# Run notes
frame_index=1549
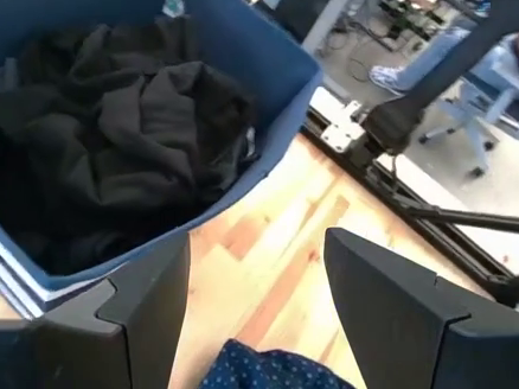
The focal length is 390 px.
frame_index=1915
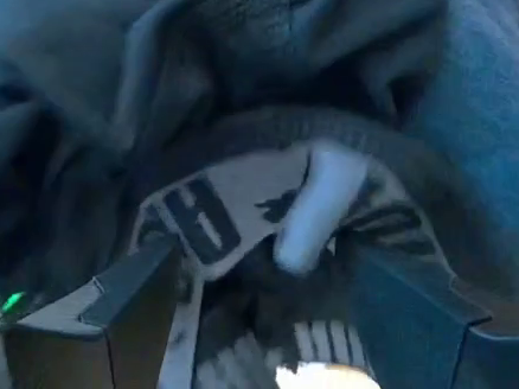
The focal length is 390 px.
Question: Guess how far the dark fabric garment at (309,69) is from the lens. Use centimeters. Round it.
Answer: 10 centimetres

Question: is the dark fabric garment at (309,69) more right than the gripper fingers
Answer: yes

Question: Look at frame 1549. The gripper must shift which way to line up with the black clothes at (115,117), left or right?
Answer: left

